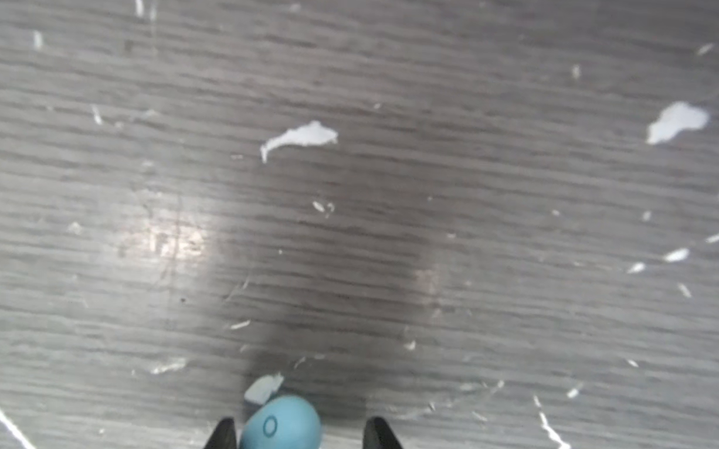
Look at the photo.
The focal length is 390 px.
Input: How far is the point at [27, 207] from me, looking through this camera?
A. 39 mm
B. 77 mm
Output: B
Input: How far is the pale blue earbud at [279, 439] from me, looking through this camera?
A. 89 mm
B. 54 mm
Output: A
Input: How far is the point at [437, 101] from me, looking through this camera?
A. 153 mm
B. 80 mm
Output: B
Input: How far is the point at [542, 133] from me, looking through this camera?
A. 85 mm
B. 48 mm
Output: A
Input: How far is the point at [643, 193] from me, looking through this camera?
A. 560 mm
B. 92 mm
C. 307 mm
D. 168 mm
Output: B
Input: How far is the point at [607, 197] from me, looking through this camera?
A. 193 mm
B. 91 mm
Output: B
